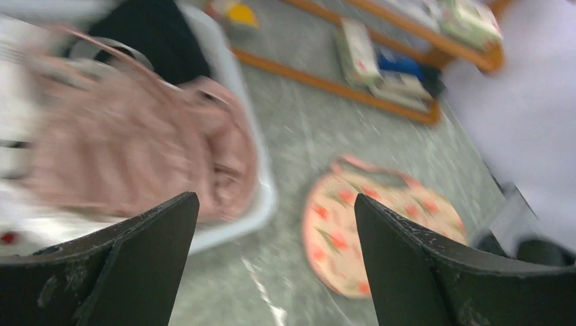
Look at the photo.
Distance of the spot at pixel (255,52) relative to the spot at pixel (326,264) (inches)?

13.8 inches

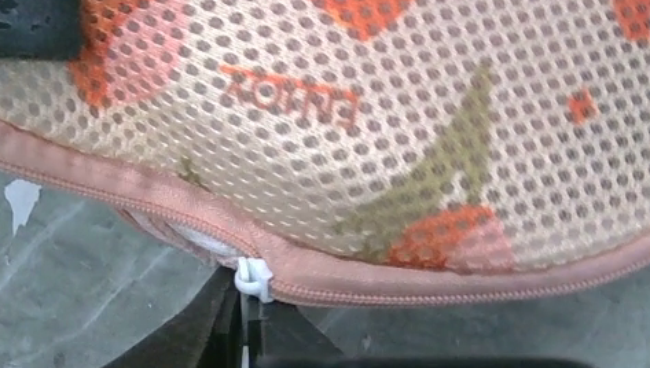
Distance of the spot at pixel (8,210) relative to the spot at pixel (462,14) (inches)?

5.6 inches

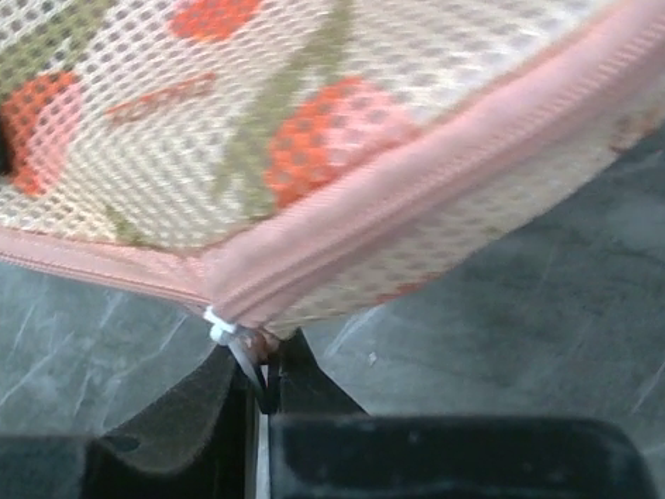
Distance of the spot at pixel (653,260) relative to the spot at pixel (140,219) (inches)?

5.9 inches

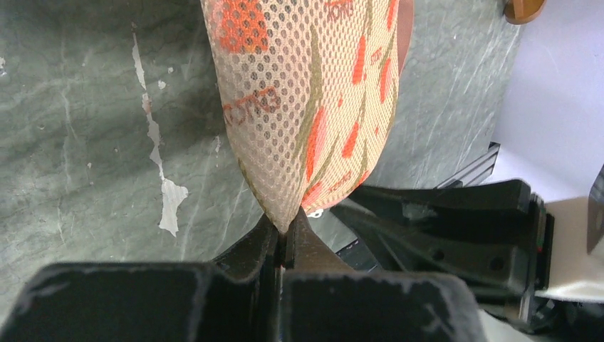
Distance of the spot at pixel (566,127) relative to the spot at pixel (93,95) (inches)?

27.6 inches

